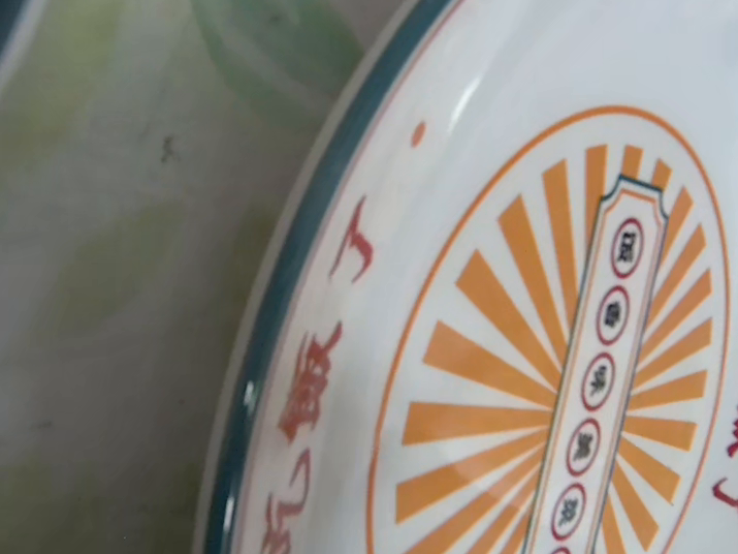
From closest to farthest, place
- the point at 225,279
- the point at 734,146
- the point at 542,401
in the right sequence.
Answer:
1. the point at 225,279
2. the point at 542,401
3. the point at 734,146

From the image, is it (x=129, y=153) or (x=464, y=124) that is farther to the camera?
(x=464, y=124)

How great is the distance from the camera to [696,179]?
0.167 metres

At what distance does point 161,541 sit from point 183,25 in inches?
2.68

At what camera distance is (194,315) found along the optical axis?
97 millimetres

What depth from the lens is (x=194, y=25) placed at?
0.289 feet

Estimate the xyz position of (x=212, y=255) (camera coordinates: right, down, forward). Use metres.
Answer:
(-0.023, -0.003, 0.097)

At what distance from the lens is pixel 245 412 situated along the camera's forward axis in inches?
3.23

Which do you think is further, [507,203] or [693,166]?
[693,166]

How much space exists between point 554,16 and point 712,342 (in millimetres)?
111

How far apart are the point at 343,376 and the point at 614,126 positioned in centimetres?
7.7

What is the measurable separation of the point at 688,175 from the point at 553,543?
8.4cm

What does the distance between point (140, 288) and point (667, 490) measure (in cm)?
15.6

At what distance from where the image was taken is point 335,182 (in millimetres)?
83

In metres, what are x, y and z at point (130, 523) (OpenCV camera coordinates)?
(-0.034, 0.032, 0.098)

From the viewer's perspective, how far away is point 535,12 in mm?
110

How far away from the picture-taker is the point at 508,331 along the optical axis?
0.446 ft

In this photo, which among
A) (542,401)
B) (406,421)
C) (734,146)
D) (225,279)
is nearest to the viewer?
(225,279)

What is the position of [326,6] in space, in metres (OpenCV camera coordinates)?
(-0.007, -0.038, 0.101)

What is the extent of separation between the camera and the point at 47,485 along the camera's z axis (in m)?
0.088

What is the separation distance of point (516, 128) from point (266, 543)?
75 mm

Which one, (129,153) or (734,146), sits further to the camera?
(734,146)

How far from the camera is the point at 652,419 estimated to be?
180 millimetres
